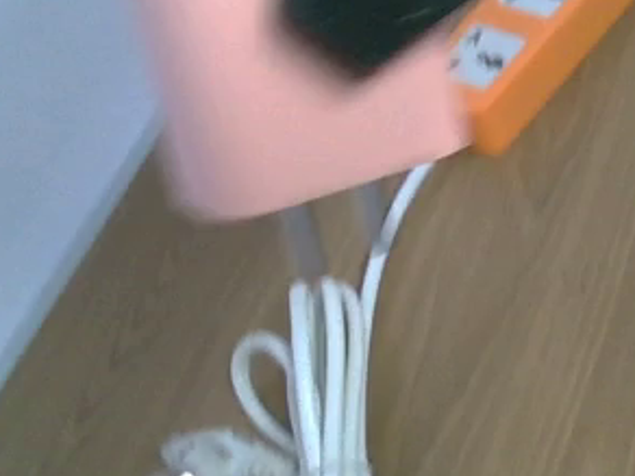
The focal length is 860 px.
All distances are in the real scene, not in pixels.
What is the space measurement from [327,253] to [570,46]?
154 mm

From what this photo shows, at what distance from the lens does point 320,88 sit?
11.6 cm

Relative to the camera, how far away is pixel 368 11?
111mm

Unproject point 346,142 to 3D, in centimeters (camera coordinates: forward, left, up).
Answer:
(11.9, -0.4, 1.3)

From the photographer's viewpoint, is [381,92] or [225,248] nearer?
[381,92]

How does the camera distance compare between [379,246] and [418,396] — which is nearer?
[418,396]

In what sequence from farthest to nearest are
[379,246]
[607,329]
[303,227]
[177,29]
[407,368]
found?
[303,227]
[379,246]
[407,368]
[607,329]
[177,29]

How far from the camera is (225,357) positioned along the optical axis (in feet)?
1.321

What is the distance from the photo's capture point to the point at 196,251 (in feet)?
1.480

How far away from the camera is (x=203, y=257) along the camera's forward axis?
1.465 feet

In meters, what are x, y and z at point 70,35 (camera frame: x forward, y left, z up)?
(0.499, 0.132, 0.110)

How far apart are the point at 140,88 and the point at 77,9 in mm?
60

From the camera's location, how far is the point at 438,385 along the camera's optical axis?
0.345 meters

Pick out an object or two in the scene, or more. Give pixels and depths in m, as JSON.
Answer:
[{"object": "plug", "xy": [216, 464], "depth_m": 0.342}]

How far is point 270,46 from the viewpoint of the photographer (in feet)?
0.371

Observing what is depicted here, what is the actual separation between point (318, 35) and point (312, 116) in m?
0.011

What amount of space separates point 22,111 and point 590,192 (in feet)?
0.980

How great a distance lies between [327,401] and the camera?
1.066ft
